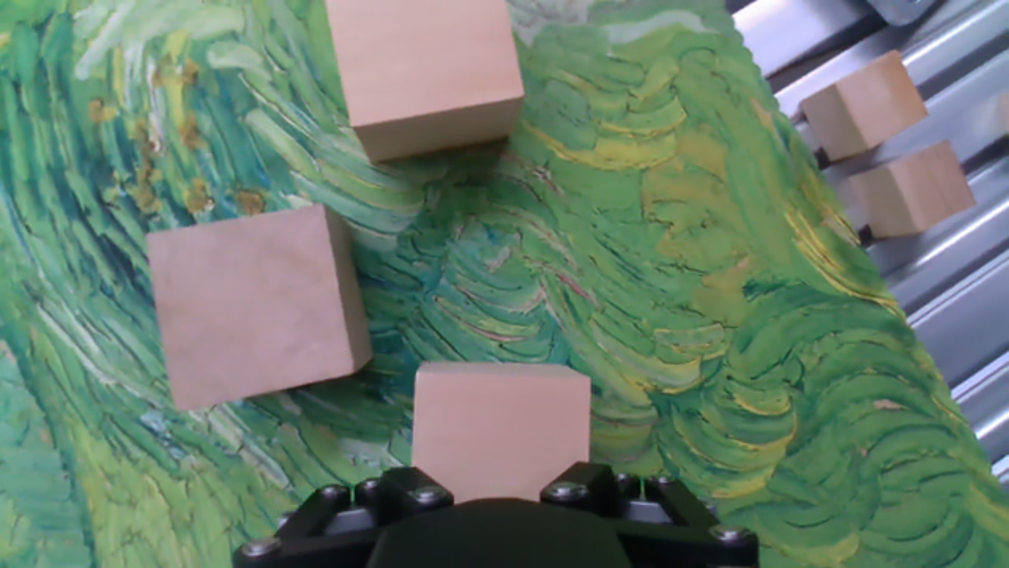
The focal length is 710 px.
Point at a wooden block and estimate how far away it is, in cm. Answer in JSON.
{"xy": [257, 292], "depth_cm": 23.4}
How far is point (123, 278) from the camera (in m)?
0.287
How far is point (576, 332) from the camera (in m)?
0.303
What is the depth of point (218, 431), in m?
0.288
